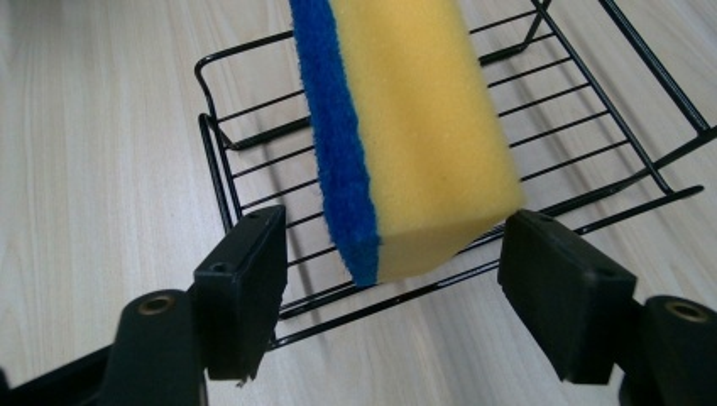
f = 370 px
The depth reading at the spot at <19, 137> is 250 mm.
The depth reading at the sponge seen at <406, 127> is 73 mm.
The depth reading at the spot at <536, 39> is 236 mm.
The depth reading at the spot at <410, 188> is 69 mm.
